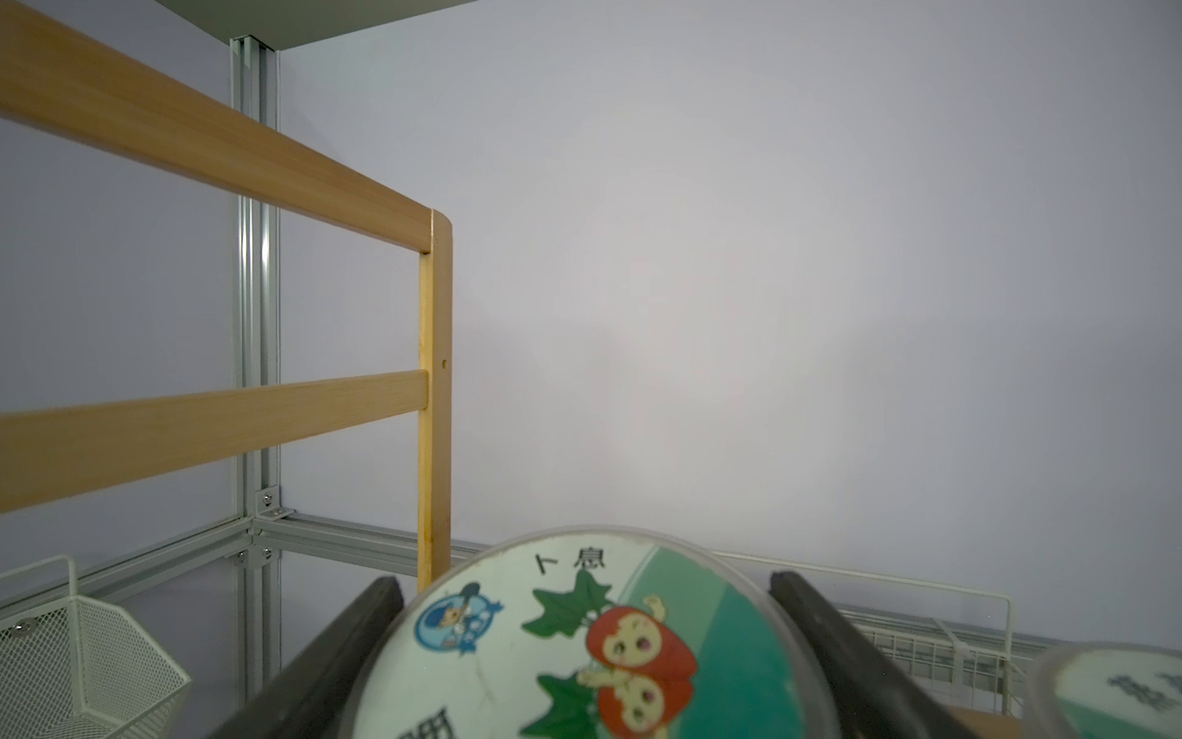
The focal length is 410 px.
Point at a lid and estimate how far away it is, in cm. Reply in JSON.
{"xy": [588, 632], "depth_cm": 7.8}
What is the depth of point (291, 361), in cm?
51.3
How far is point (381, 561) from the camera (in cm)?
47.2
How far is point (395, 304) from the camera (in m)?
0.468
